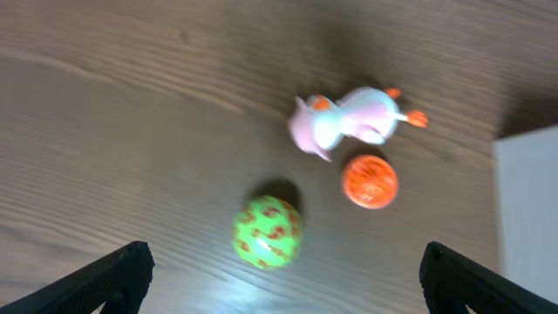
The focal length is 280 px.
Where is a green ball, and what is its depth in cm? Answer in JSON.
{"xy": [268, 223], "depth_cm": 24.1}
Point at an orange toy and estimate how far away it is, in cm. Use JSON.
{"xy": [370, 184], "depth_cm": 28.1}
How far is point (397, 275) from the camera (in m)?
0.30
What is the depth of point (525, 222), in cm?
25.4
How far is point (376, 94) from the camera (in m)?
0.27
